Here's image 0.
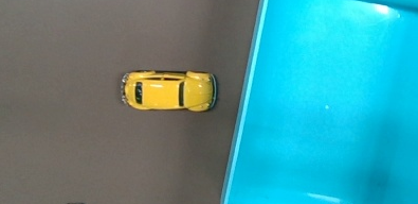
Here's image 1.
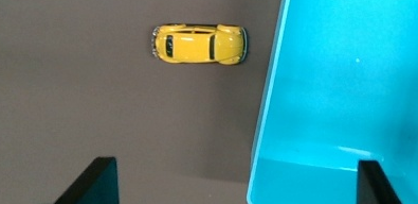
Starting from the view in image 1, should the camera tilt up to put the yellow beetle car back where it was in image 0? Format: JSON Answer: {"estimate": "yes"}
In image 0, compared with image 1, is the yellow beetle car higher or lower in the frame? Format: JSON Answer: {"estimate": "lower"}
